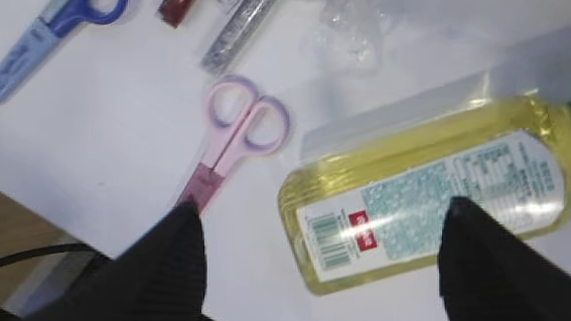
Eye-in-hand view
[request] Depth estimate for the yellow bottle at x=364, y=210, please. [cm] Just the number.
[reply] 22.8
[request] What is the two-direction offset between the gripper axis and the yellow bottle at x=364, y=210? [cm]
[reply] 2.2 to the right and 6.4 down
